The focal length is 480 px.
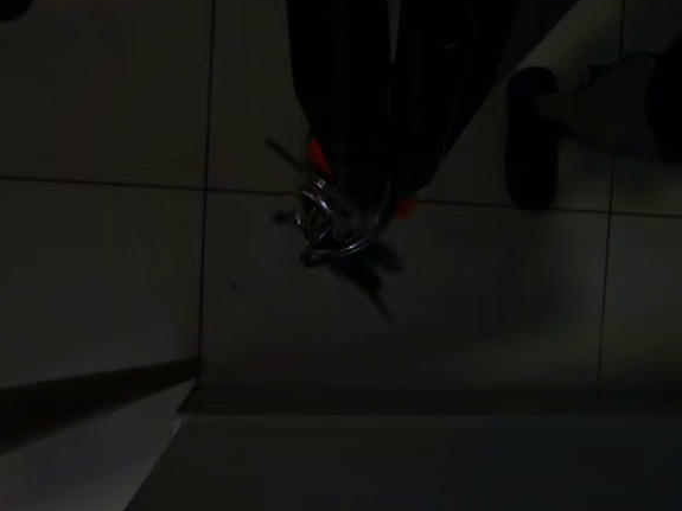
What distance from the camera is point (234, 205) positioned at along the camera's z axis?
635 millimetres

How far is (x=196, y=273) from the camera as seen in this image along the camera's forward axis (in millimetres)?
636

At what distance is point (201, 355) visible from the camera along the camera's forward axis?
640 millimetres

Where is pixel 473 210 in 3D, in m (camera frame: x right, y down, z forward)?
(0.182, -0.062, 0.657)

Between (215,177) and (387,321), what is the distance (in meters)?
0.30

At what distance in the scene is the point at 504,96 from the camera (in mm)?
662

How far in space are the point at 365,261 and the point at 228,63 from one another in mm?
311

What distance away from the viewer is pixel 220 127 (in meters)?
0.61

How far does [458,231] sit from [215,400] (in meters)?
0.38

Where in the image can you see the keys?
(331,227)

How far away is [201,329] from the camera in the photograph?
0.64 m

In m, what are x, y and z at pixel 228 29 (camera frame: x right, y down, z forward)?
(-0.145, -0.292, 0.610)

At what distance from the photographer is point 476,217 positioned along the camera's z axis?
656 mm

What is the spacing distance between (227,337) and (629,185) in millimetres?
589

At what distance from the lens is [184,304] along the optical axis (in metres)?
0.64
